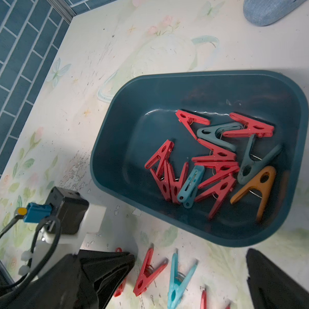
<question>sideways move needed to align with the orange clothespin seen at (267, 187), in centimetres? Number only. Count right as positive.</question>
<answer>11.9</answer>
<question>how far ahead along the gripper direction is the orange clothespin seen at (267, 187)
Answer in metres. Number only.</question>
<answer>0.096</answer>
